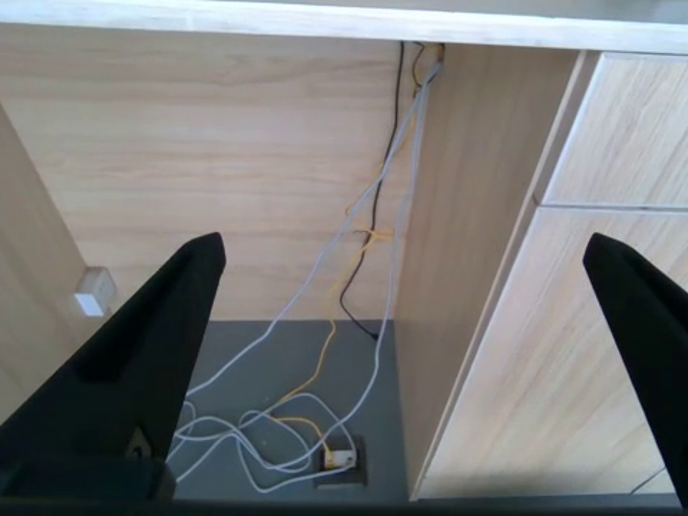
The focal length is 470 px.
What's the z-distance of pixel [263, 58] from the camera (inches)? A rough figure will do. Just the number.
34
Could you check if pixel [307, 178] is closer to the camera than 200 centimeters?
Yes
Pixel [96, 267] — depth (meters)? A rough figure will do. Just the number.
1.23
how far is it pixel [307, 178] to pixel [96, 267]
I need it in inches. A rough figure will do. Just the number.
23
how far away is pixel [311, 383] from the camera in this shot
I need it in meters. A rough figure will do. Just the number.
1.24
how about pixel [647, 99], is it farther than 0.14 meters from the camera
Yes
